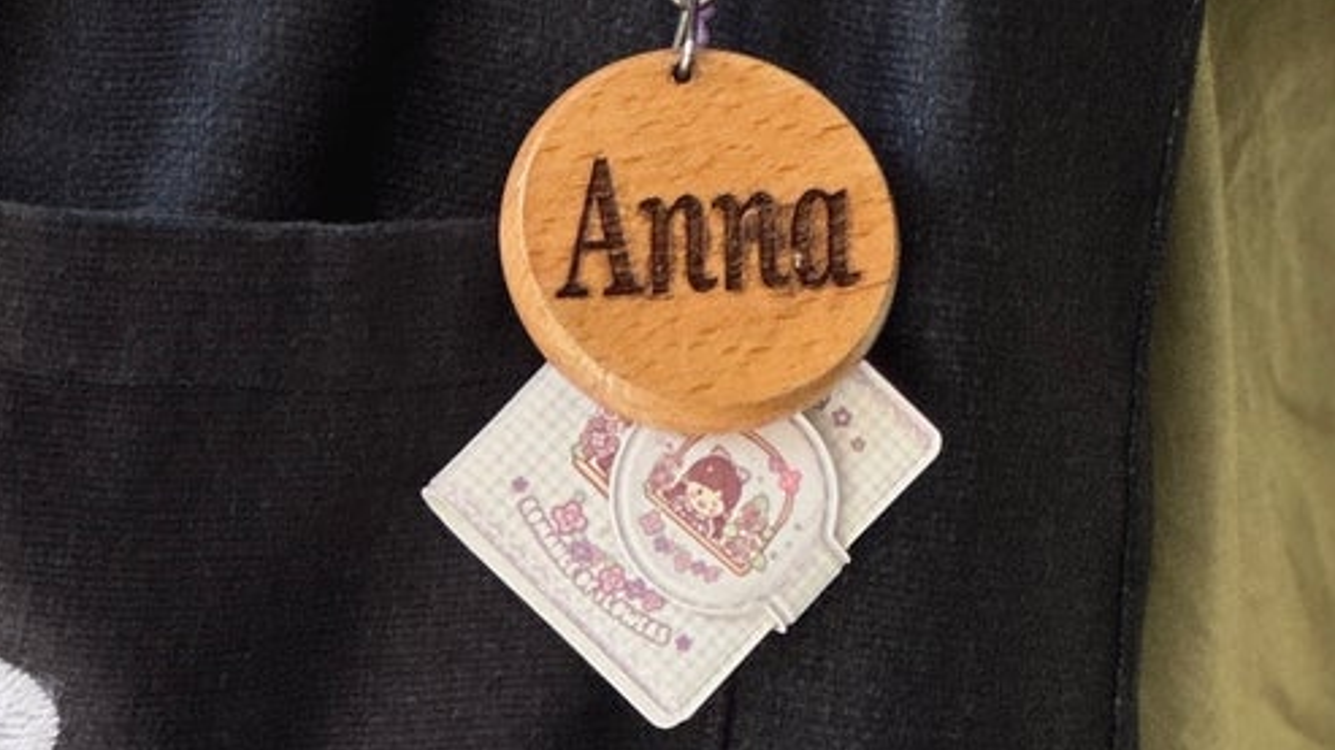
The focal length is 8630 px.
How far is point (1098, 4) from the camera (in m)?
1.075
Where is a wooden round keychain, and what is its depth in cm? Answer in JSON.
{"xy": [699, 150], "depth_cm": 106.3}
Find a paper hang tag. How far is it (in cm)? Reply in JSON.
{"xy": [675, 523], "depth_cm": 106.2}
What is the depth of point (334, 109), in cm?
108.0
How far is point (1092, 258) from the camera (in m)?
1.083
